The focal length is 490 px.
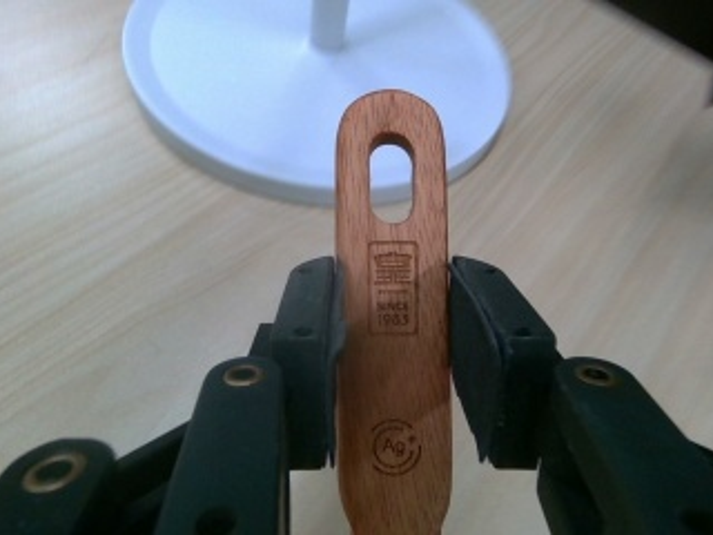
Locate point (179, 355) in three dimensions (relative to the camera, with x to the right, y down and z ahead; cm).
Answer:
(-6.4, 3.2, 17.4)

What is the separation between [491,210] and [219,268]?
130 mm

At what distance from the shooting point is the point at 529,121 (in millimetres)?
273

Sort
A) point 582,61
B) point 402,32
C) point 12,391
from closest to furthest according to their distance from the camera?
point 12,391, point 402,32, point 582,61

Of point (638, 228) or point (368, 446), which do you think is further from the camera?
point (638, 228)

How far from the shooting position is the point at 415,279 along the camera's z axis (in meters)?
0.093

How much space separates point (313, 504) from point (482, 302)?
0.350ft

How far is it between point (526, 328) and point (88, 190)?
0.636 ft

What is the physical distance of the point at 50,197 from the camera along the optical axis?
0.198m

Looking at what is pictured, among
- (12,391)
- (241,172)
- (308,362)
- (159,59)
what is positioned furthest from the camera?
(159,59)

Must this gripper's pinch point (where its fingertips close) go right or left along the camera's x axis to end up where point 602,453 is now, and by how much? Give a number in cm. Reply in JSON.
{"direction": "right", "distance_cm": 2.1}

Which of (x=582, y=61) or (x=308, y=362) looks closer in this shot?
(x=308, y=362)

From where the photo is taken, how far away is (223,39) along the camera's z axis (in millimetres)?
249

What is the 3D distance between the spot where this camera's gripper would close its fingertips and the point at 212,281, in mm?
101

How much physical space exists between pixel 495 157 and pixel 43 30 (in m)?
0.245

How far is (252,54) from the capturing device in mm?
247

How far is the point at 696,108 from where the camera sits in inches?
12.11

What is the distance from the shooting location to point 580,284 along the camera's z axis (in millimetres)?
221

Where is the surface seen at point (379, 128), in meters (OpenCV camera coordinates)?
(0.005, -0.028, 0.099)

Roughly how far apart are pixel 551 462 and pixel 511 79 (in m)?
0.249

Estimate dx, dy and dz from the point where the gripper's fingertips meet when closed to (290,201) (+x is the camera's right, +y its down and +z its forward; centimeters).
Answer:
(-3.7, -3.7, 10.3)

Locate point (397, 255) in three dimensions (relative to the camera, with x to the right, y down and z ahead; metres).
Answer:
(0.008, -0.002, 0.093)

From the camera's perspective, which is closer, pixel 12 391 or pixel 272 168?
pixel 12 391

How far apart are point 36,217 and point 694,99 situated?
1.236 feet

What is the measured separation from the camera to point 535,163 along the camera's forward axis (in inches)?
10.09

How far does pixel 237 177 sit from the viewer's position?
0.695ft

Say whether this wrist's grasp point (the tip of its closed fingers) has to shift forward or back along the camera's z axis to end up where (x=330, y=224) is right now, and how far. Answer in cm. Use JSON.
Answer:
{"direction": "forward", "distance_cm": 10.0}
